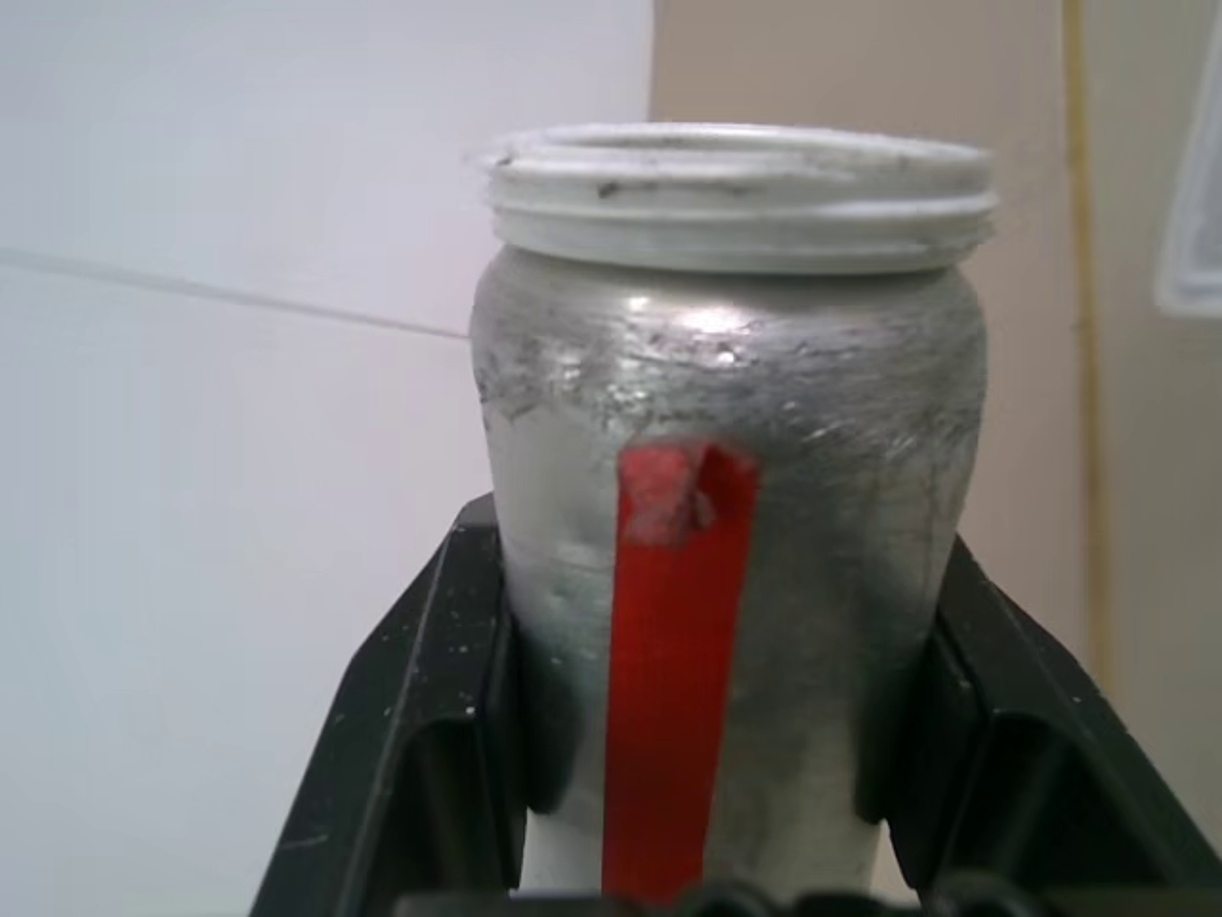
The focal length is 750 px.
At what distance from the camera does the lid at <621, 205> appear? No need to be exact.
Depth: 5 cm.
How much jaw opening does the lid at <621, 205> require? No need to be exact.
Best guess: 1 cm.
